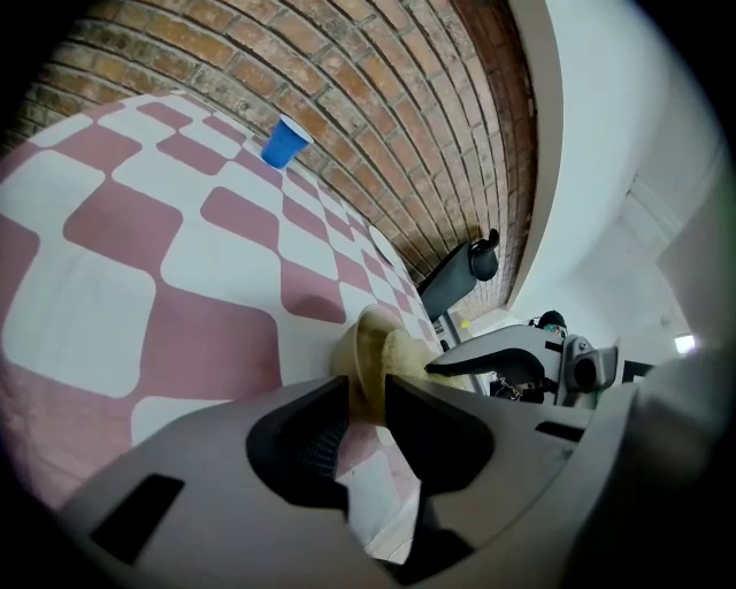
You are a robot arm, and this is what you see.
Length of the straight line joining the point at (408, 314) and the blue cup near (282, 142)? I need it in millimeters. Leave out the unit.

441

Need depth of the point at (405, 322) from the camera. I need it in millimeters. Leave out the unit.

373

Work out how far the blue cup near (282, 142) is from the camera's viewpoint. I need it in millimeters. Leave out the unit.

221

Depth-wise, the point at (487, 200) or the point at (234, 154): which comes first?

point at (234, 154)

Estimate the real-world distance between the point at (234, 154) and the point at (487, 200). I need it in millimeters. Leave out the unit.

855

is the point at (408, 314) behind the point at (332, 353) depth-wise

Yep.

